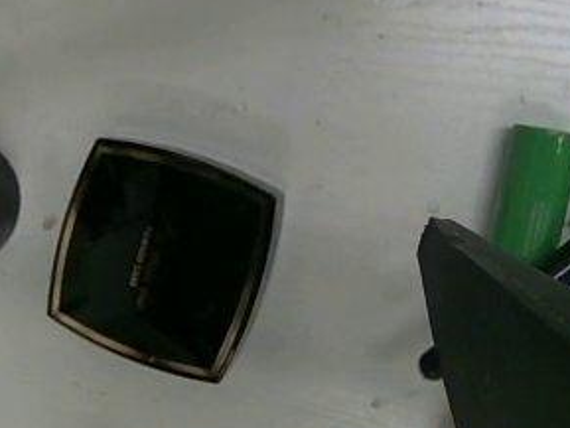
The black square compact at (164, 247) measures 2.6 inches across.
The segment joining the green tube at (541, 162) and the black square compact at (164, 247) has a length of 4.4 inches.
